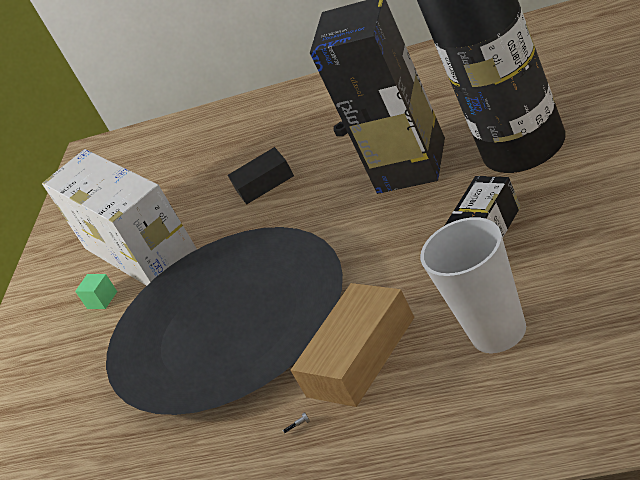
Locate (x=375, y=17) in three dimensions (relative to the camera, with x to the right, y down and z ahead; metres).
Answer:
(0.054, -0.215, 1.324)

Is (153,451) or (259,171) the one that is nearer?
(153,451)

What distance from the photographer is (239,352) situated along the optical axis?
1.31 meters

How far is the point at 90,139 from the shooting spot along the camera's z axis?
1.77 meters

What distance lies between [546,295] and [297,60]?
27.79 inches

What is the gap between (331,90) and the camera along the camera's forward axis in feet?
4.43

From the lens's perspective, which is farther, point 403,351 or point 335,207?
point 335,207

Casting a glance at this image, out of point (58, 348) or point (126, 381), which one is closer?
point (126, 381)

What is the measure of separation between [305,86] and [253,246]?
12.06 inches

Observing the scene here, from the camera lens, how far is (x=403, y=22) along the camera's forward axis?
1.76 m

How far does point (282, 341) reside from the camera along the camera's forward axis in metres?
1.30

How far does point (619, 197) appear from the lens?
1.27 metres

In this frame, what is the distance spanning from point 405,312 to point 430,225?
13.7cm

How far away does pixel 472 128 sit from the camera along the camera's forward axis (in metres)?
1.36

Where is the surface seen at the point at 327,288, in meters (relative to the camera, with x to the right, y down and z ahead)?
(0.007, 0.047, 1.319)

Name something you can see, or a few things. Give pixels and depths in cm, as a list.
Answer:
- block (96, 291): 145.6 cm
- cup (478, 286): 112.5 cm

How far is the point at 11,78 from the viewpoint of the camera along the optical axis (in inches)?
151.00

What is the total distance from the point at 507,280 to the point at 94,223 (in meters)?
0.51
